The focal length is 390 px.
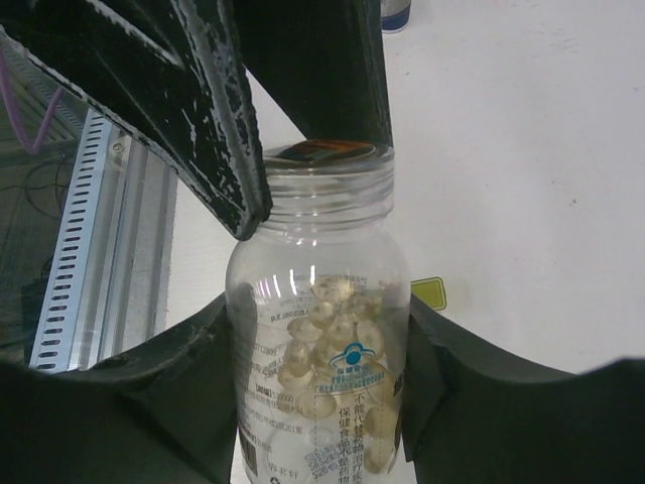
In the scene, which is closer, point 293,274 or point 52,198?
point 293,274

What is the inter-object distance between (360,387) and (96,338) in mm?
357

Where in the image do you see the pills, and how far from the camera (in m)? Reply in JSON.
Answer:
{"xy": [343, 308], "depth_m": 0.091}

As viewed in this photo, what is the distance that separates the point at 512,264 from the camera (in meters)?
0.367

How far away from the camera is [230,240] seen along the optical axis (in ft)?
1.300

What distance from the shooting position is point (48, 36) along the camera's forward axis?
95 millimetres

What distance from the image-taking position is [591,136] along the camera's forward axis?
420mm

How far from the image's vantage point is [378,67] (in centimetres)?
10.3

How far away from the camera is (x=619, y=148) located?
1.352 feet

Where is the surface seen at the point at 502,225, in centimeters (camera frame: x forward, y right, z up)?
(38.4, 17.5, 1.9)

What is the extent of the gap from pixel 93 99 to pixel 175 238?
0.321 m

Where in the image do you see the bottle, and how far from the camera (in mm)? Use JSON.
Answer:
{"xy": [328, 202], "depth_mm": 87}

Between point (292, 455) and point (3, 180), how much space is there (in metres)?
1.080

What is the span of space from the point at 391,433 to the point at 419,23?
53.7cm

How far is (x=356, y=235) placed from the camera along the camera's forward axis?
0.092 m

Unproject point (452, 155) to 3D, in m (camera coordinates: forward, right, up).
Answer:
(0.421, 0.138, 0.096)

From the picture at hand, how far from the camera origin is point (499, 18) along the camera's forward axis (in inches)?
19.83

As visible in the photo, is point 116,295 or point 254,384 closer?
point 254,384

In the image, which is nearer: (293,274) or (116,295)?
(293,274)
